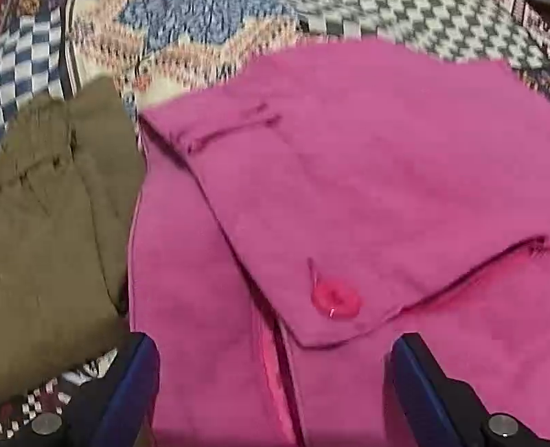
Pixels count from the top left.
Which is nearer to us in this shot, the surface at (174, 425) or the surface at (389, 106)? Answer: Of the surface at (174, 425) and the surface at (389, 106), the camera is closer to the surface at (174, 425).
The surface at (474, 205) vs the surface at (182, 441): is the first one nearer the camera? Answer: no
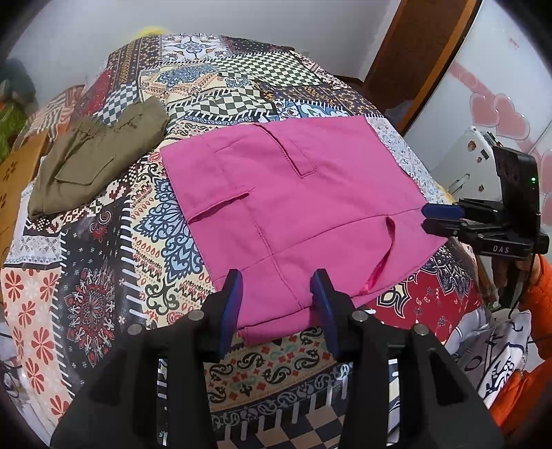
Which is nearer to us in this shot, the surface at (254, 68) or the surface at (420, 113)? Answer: Of the surface at (254, 68) and the surface at (420, 113), the camera is closer to the surface at (254, 68).
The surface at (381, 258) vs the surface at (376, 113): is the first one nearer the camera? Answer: yes
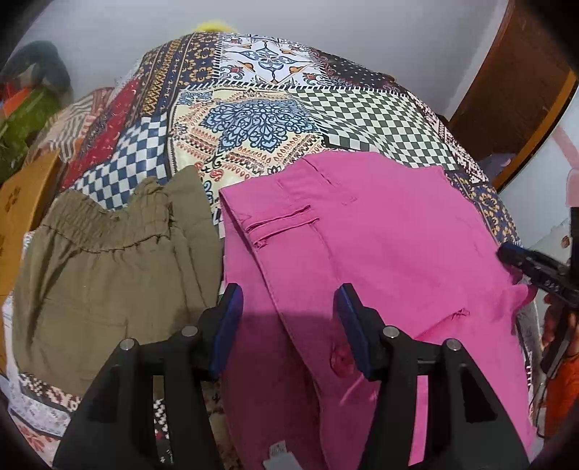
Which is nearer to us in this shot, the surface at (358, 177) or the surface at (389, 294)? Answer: Of the surface at (358, 177) and the surface at (389, 294), the camera is closer to the surface at (389, 294).
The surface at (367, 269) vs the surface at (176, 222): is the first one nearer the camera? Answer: yes
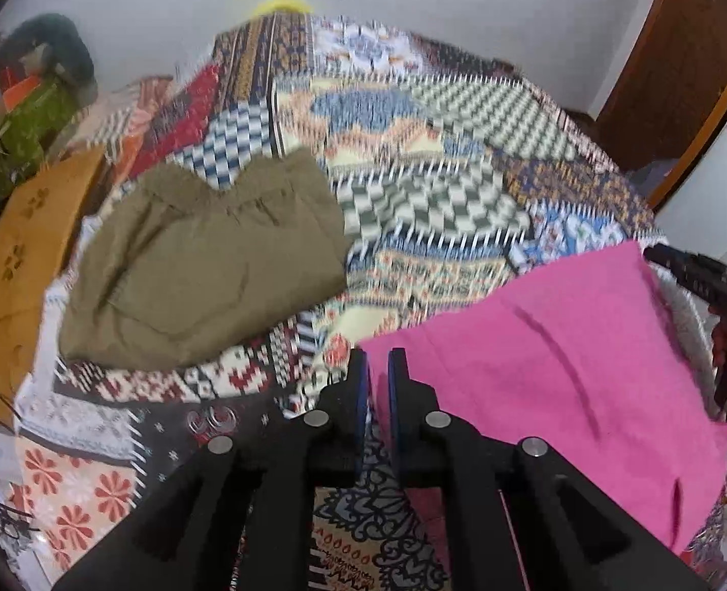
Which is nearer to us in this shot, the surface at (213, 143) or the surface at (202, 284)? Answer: Of the surface at (213, 143) and the surface at (202, 284), the camera is closer to the surface at (202, 284).
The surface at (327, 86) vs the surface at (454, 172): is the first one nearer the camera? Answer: no
